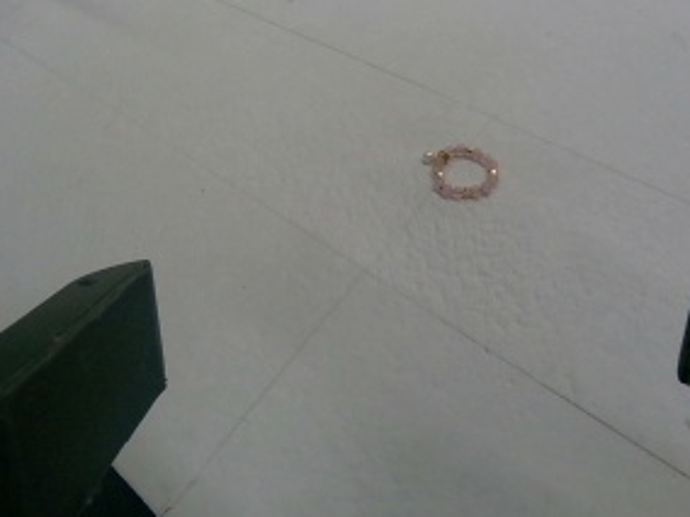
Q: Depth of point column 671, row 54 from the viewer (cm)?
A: It's roughly 23.1 cm from the lens.
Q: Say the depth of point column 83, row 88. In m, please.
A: Close to 0.291 m.
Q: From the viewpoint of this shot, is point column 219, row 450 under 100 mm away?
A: No
